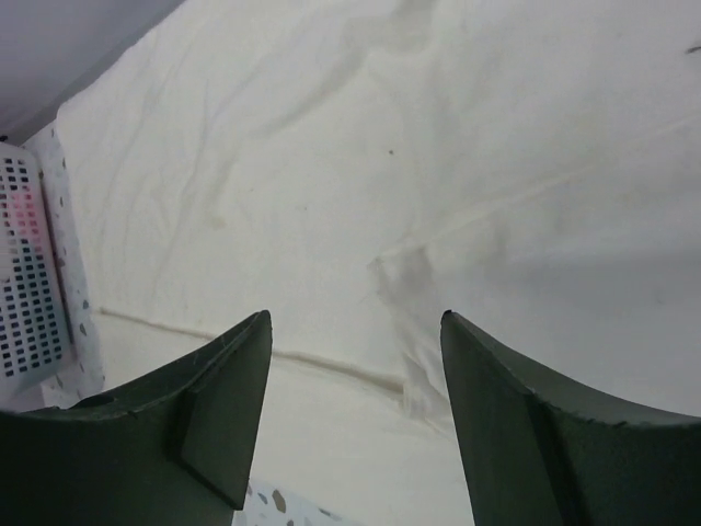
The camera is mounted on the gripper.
1. closer to camera: pixel <647, 279> or pixel <443, 275>?
Options: pixel <647, 279> | pixel <443, 275>
pixel <647, 279>
2. closer to camera: pixel <265, 510> or pixel <220, 113>?
Options: pixel <265, 510> | pixel <220, 113>
pixel <220, 113>
3. closer to camera: pixel <622, 159> or pixel <299, 179>?
Options: pixel <299, 179> | pixel <622, 159>
pixel <622, 159>
4. Range to pixel <628, 173>?
Options: 8 cm | 4 cm | 2 cm | 16 cm
16 cm
5. What is the Euclidean distance between pixel <443, 275> and pixel <628, 173>?
Options: 9 cm | 13 cm | 29 cm | 20 cm
9 cm
